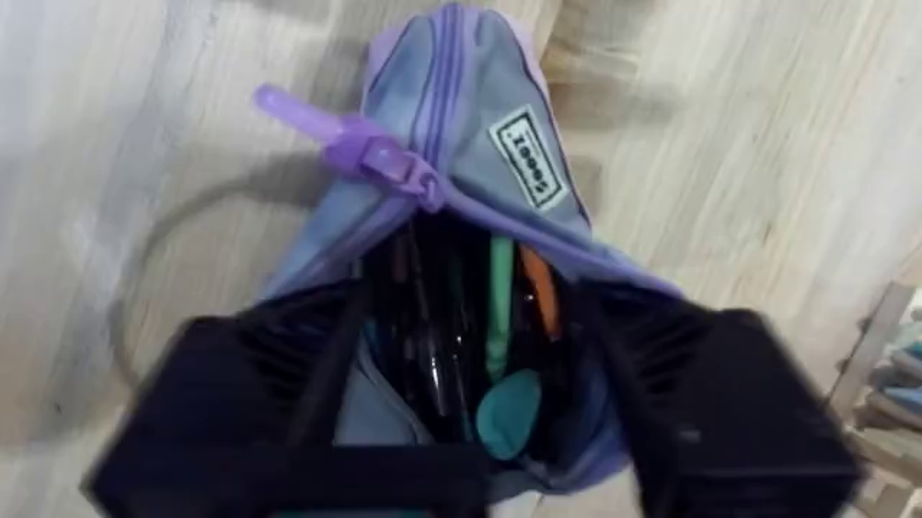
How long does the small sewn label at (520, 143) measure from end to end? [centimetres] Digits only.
3.9
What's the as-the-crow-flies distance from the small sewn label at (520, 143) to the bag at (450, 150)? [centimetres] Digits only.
3.6
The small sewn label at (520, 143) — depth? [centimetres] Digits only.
19.3
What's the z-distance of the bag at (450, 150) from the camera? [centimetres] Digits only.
16.8
